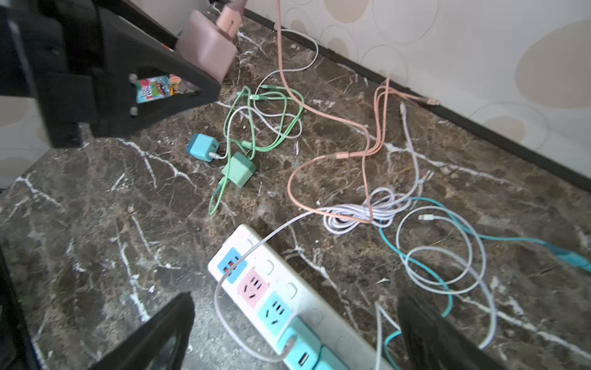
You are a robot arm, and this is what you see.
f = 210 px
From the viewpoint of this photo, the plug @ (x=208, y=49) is 15.4 cm away.
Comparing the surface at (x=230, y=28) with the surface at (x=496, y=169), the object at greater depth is the surface at (x=496, y=169).
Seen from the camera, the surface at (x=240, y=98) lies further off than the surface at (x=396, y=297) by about 16.2 cm.
